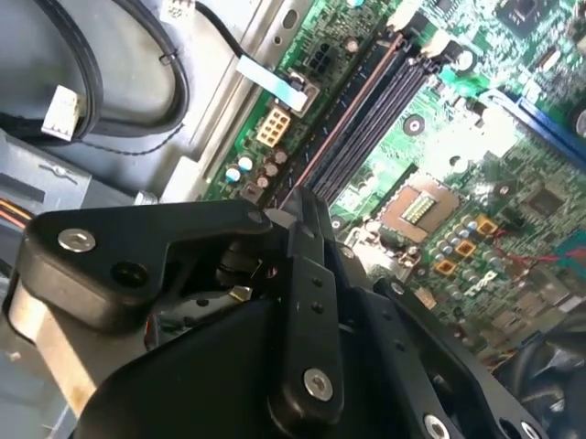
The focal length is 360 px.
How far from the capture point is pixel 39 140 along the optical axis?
7.13 inches

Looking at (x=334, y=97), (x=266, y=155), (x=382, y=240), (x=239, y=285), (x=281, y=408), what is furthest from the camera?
(x=382, y=240)

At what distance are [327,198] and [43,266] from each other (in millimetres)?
165

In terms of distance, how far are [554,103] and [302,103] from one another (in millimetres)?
139

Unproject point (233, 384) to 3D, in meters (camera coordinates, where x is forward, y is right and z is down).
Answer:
(0.064, -0.010, 0.029)

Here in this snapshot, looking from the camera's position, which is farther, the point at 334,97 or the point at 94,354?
the point at 334,97

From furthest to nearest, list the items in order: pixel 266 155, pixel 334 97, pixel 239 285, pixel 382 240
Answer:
pixel 382 240 → pixel 266 155 → pixel 334 97 → pixel 239 285

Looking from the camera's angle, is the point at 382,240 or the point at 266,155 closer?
the point at 266,155

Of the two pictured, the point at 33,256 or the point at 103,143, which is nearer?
the point at 33,256

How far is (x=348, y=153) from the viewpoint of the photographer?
19.9 centimetres

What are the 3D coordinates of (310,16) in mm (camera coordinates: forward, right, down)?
(170, 9, -96)

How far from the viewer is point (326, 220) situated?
0.459 ft

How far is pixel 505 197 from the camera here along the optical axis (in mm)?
223

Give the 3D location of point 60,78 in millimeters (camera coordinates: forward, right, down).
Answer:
(195, -126, -77)

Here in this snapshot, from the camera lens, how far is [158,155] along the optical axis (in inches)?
8.59

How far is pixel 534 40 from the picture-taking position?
0.583 feet

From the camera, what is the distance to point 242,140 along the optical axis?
7.86 inches

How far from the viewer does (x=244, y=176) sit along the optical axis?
0.687 ft

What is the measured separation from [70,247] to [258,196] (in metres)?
0.145

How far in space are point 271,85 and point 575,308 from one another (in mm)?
218

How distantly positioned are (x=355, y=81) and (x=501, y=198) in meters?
0.125

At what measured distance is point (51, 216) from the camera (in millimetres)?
71

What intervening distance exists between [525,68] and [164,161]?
20.6cm
